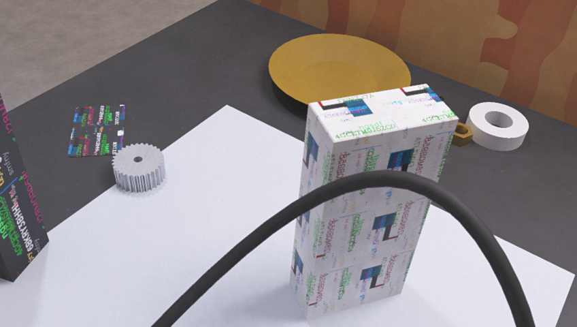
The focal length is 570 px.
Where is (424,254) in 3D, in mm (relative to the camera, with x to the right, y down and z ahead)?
(124, 82, 514)

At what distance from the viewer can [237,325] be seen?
1.469 feet

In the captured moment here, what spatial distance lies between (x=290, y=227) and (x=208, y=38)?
14.01 inches

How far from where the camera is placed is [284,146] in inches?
24.17

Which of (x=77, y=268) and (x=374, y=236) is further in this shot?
(x=77, y=268)

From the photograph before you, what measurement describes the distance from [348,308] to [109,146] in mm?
304

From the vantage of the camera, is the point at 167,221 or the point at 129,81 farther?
the point at 129,81

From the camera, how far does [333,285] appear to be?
43.2cm

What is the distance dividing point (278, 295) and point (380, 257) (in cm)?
9.6

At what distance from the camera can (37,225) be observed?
475 millimetres

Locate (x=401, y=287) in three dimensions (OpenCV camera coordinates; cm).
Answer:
(9.4, 10.3, 47.2)

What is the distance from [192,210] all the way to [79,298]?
129 mm

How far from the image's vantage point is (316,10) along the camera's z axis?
802mm

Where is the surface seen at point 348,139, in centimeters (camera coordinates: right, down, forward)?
(3.5, -1.4, 33.3)

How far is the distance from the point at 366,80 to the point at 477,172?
0.190m

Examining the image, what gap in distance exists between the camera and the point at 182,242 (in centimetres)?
50.6

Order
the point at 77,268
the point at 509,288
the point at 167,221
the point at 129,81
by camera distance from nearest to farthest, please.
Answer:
1. the point at 509,288
2. the point at 77,268
3. the point at 167,221
4. the point at 129,81

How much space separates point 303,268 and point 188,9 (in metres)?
2.095

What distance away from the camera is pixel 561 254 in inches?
20.67

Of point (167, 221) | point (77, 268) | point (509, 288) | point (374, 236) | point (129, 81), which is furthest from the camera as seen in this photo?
point (129, 81)

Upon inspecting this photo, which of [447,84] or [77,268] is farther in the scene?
[447,84]

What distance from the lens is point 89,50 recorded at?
2.071 meters

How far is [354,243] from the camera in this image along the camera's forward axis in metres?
0.405
